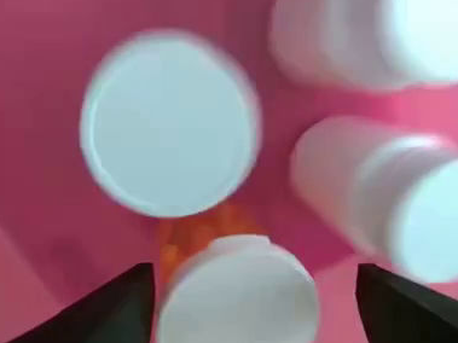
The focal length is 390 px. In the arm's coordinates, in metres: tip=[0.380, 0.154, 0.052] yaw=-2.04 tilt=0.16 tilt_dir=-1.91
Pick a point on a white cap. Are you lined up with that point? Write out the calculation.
White cap: pixel (236, 313)
Where the gripper would land: (261, 276)
Gap right in the picture ≈ -0.009 m
Gap up in the picture ≈ -0.004 m
Picture right, in the arm's axes = (cos(yaw), sin(yaw)) = (cos(-2.04), sin(-2.04)) = (-0.452, -0.892)
Picture up, in the arm's axes = (-sin(yaw), cos(yaw)) = (0.892, -0.452)
Move = gap right * picture right + gap up * picture up = -0.009 * (-0.452, -0.892) + (-0.004) * (0.892, -0.452) = (0.000, 0.010) m
Goal = tip + move = (0.380, 0.154) + (0.000, 0.010) = (0.380, 0.164) m
Distance to move = sqrt(0.000^2 + 0.010^2) = 0.010 m
Lined up (within 0.02 m)? 0.010 < 0.02, so yes
